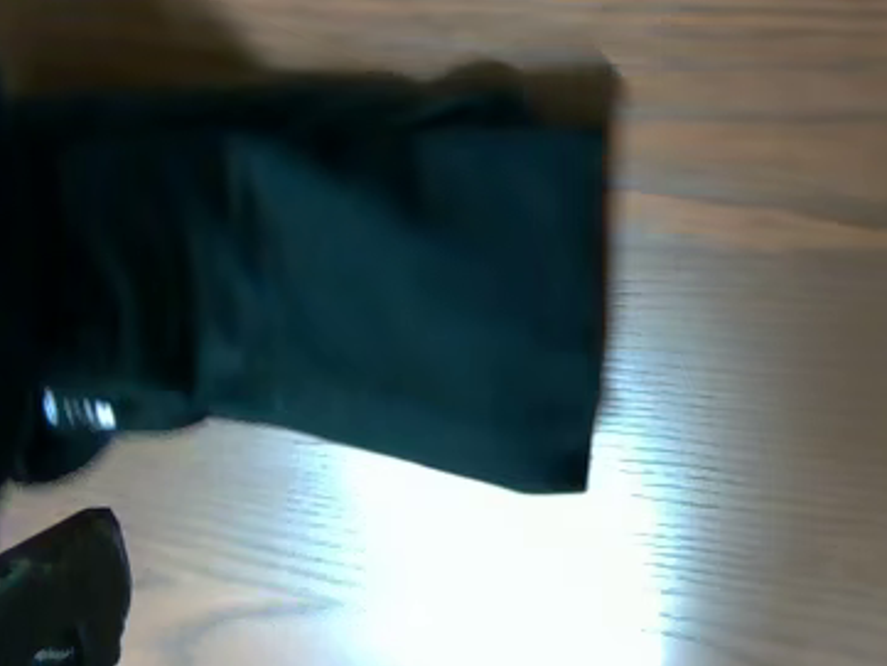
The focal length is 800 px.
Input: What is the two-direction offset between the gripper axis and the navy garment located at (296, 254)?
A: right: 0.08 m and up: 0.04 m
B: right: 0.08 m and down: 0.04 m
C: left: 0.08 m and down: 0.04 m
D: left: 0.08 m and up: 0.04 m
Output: C
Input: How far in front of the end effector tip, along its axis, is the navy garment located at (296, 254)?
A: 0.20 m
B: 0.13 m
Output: A
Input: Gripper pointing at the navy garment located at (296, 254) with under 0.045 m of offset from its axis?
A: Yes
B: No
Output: B
